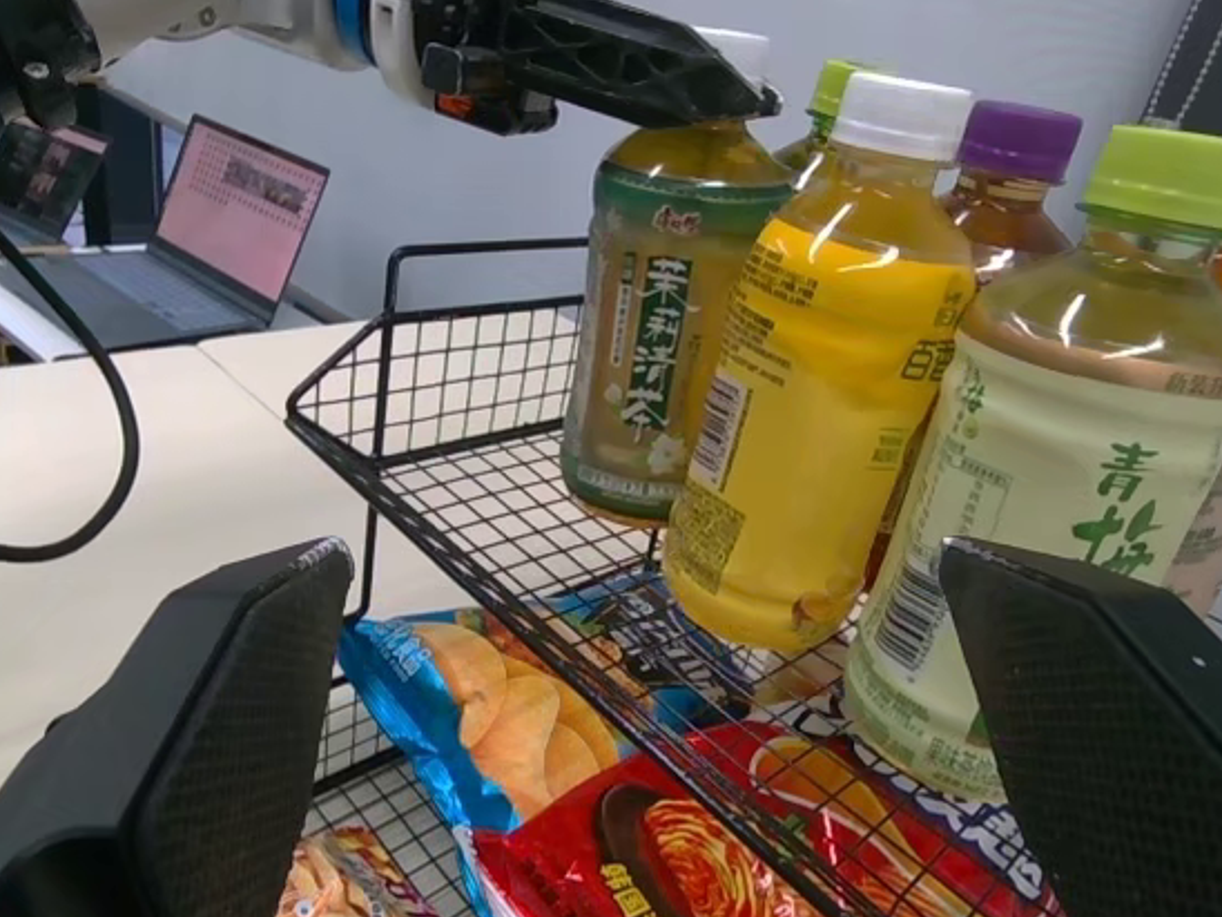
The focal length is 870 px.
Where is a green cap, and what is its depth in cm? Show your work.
Pixel: (1189, 179)
Opposite edges: (1170, 219), (1186, 132)
Span in the image = √((1186 - 1170)² + (219 - 132)²) = 88 px
Actual span ≈ 1.6 cm
Distance = focal length × actual span / span in the image = 870 × 1.6 / 88 = 15.8 cm
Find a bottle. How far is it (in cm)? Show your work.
Pixel: (1104, 375)
Opposite edges: (944, 386), (1193, 516)
Span in the image = √((1193 - 944)² + (516 - 386)²) = 281 px
Actual span ≈ 5.7 cm
Distance = focal length × actual span / span in the image = 870 × 5.7 / 281 = 17.6 cm
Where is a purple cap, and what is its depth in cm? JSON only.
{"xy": [1011, 137], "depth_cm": 23.0}
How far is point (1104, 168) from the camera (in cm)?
17.3
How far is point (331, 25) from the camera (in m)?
0.285
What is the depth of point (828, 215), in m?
0.205
